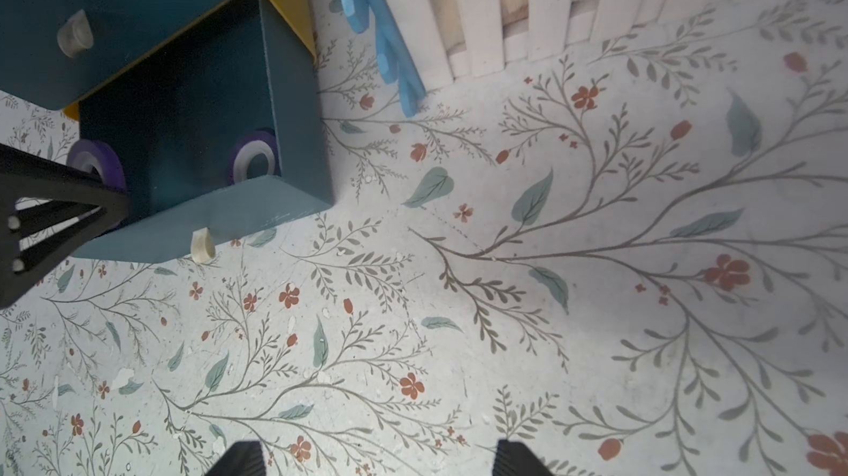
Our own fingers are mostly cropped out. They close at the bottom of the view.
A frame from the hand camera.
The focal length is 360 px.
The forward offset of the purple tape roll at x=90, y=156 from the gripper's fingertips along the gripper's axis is 17 centimetres.
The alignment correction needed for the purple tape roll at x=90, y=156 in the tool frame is 19 centimetres left and 4 centimetres up.
